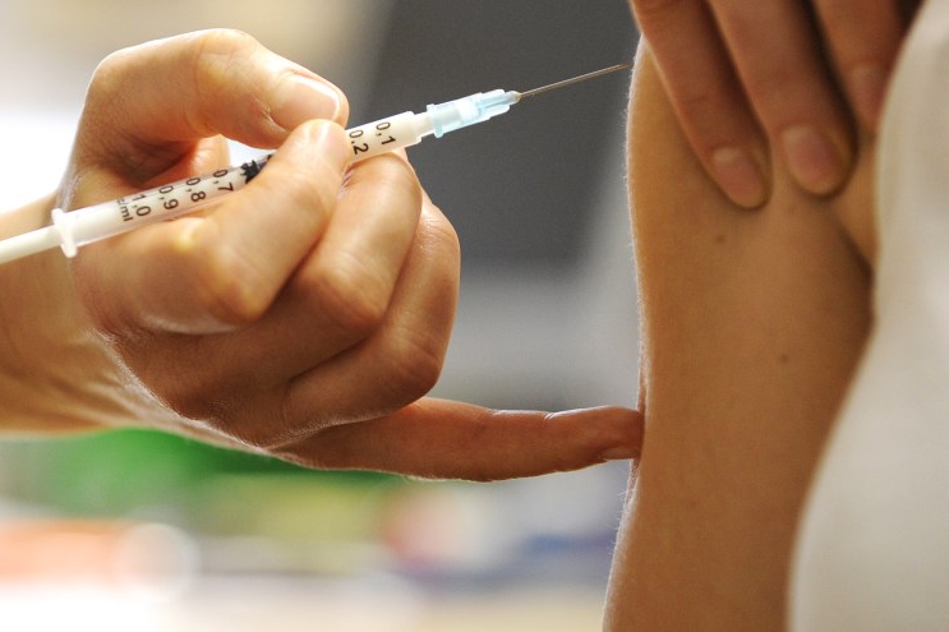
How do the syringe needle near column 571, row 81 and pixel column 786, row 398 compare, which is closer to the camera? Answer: Pixel column 786, row 398
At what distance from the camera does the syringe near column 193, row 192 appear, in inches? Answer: 13.5 in
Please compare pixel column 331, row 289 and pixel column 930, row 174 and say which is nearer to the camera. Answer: Pixel column 930, row 174
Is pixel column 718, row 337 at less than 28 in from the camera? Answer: Yes
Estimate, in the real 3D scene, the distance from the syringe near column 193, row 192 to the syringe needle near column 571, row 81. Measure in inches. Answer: 3.3 in
